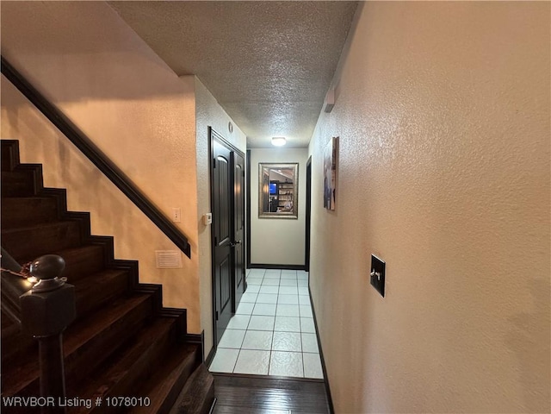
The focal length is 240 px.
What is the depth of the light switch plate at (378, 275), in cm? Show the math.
Endpoints: (371, 254), (384, 297)
Real size: about 16.3 cm
Apparent size = sqrt((384 - 371)^2 + (297 - 254)^2) = 45 px
Distance = focal length * real size / apparent size = 240 * 16.3 / 45 = 86.9 cm
